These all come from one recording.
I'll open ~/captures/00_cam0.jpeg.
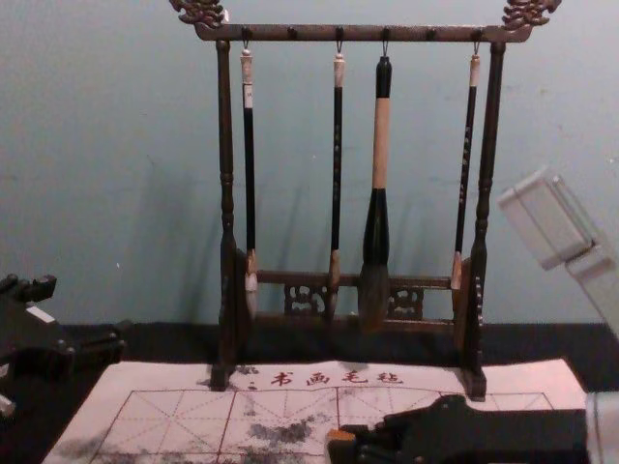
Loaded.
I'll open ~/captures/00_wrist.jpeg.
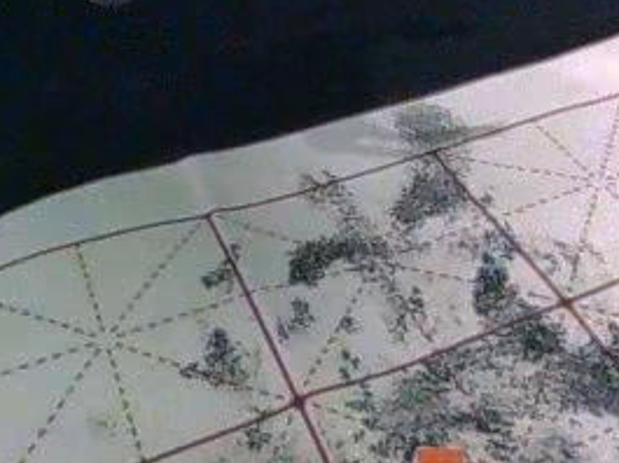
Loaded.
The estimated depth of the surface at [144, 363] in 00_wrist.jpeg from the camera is 30.9 centimeters.
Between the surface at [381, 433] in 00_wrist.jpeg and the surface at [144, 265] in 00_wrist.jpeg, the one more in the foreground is the surface at [381, 433] in 00_wrist.jpeg.
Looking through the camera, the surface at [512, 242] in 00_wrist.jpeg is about 33.9 centimeters away.
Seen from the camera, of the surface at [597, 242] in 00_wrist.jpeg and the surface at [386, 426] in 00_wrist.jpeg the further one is the surface at [597, 242] in 00_wrist.jpeg.
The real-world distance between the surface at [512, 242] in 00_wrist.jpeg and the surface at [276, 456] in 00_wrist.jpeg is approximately 12.2 centimeters.
